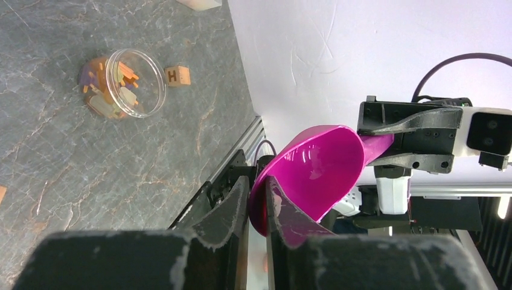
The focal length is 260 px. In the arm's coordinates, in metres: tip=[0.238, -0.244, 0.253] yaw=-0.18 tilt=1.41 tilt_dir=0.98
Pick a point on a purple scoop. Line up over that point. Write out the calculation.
Purple scoop: pixel (317, 166)
Going straight down, the gripper lands at: (14, 192)
Gap right in the image ≈ 0.053 m
Gap up in the image ≈ 0.013 m
Image right, in the arm's axes = (cos(yaw), sin(yaw)) = (cos(-0.18), sin(-0.18)) = (0.984, -0.179)
Image up, in the arm's axes = (-sin(yaw), cos(yaw)) = (0.179, 0.984)
Move = gap right * image right + gap up * image up = 0.053 * (0.984, -0.179) + 0.013 * (0.179, 0.984) = (0.054, 0.003) m
Target = tip + move = (0.238, -0.244) + (0.054, 0.003) = (0.292, -0.241) m
Distance to move = sqrt(0.054^2 + 0.003^2) = 0.054 m
Lined up to begin with (within 0.02 m)? 0.054 >= 0.02, so no
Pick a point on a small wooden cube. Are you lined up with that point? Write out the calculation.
Small wooden cube: pixel (176, 72)
Going straight down, the gripper lands at: (14, 192)
Gap right in the image ≈ 0.173 m
Gap up in the image ≈ 0.209 m
Image right, in the arm's axes = (cos(yaw), sin(yaw)) = (cos(-0.18), sin(-0.18)) = (0.984, -0.179)
Image up, in the arm's axes = (-sin(yaw), cos(yaw)) = (0.179, 0.984)
Move = gap right * image right + gap up * image up = 0.173 * (0.984, -0.179) + 0.209 * (0.179, 0.984) = (0.208, 0.175) m
Target = tip + move = (0.238, -0.244) + (0.208, 0.175) = (0.446, -0.069) m
Distance to move = sqrt(0.208^2 + 0.175^2) = 0.272 m
Lined up (within 0.02 m)? 0.272 >= 0.02, so no
